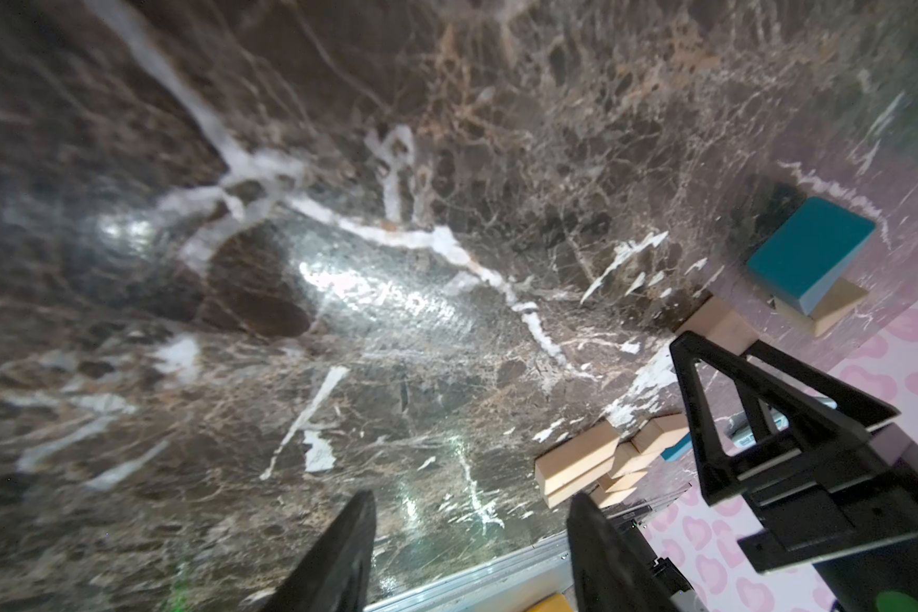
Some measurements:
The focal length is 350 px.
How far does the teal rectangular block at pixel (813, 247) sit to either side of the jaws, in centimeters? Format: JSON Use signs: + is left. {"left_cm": -16.6}
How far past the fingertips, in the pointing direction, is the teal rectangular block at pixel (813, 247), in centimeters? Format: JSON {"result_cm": 10.3}
